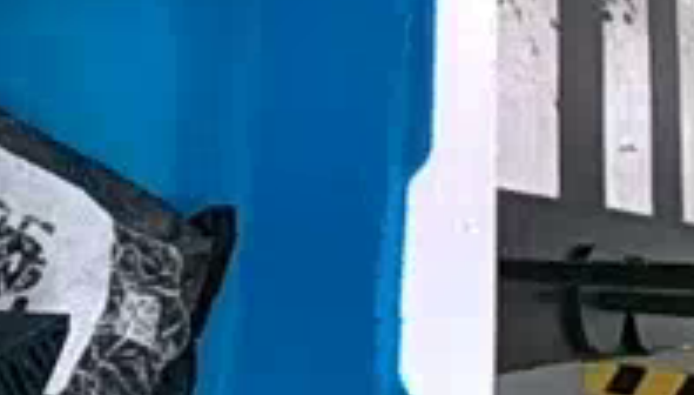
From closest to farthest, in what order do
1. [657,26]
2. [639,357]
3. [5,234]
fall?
[5,234]
[639,357]
[657,26]

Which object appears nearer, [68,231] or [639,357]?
[68,231]

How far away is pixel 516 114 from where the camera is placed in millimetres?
2030

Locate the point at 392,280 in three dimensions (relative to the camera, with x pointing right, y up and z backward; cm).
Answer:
(1.6, -2.9, -28.1)

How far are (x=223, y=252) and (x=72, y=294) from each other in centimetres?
5.4

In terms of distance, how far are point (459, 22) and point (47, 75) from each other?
257mm

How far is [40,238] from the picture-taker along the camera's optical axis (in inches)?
8.27

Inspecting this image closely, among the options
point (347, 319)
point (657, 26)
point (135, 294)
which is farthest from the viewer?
point (657, 26)

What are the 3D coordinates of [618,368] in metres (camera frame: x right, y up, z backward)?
(0.762, -0.476, -2.223)

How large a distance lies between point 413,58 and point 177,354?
13.4cm

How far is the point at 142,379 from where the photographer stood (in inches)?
9.00

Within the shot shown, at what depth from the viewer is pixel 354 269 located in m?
0.282

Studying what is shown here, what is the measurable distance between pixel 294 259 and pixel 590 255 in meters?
2.184

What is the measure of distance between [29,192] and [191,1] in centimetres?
11.3

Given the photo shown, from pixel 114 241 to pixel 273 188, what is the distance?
0.082 m

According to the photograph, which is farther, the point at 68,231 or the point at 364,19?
the point at 364,19

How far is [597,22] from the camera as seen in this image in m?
2.452

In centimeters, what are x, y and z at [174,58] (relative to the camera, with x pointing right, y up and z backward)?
(-6.5, 5.3, -28.4)

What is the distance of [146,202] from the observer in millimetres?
246

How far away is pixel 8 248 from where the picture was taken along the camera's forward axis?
20.3 cm

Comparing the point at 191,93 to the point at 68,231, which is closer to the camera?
the point at 68,231

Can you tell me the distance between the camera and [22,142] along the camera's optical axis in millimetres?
214

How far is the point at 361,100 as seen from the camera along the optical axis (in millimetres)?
287
